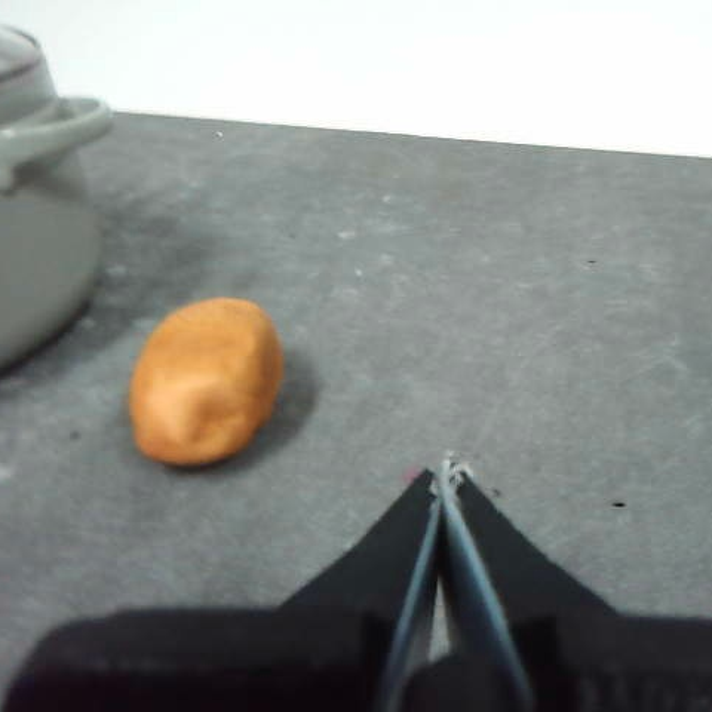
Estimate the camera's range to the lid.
approx. 34.3cm
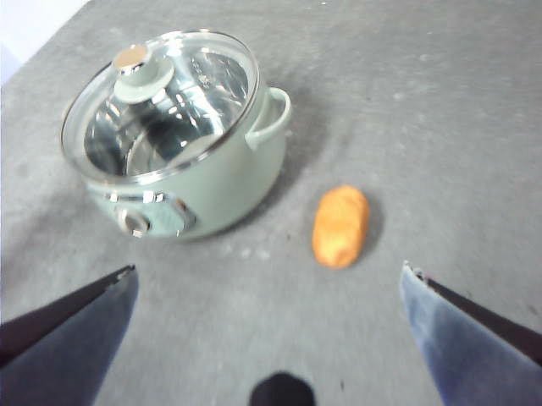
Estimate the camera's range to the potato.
approx. 38.6cm
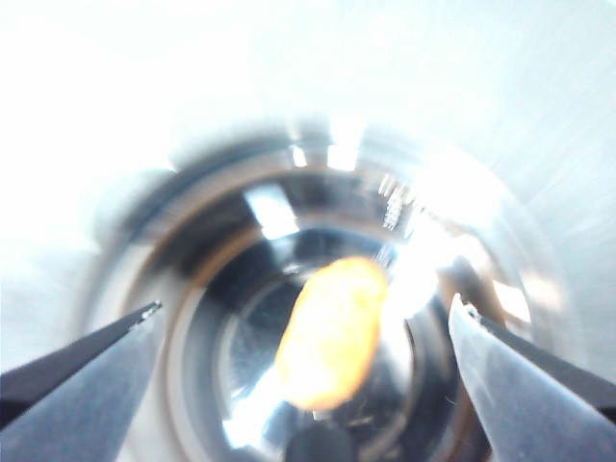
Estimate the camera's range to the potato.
approx. 23.8cm
